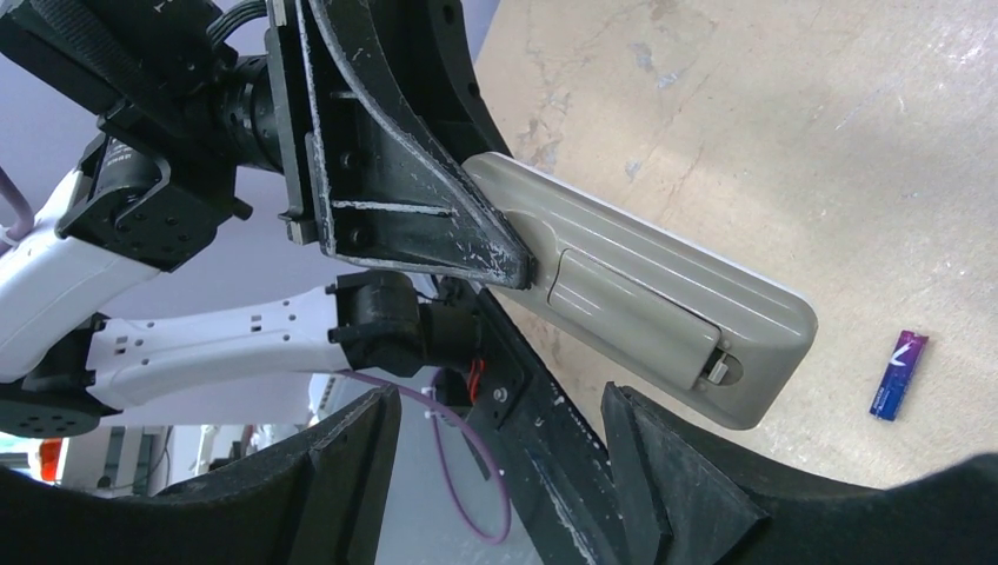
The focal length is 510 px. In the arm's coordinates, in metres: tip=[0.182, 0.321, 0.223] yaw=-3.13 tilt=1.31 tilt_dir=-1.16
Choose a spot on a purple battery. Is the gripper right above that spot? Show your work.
Purple battery: at (912, 341)
Where the gripper would land: (831, 404)
Error right in the picture: about 0.042 m
Error up in the picture: about 0.027 m
Picture right, in the arm's axes = (cos(yaw), sin(yaw)) = (cos(-3.13), sin(-3.13)) = (-1.000, -0.012)
Picture up, in the arm's axes = (-sin(yaw), cos(yaw)) = (0.012, -1.000)
Move = error right * picture right + error up * picture up = 0.042 * (-1.000, -0.012) + 0.027 * (0.012, -1.000) = (-0.042, -0.028) m
Goal = tip + move = (0.182, 0.321) + (-0.042, -0.028) = (0.140, 0.293) m
Distance to move = sqrt((-0.042)^2 + (-0.028)^2) = 0.050 m
Lined up (within 0.02 m)? 0.050 >= 0.02, so no
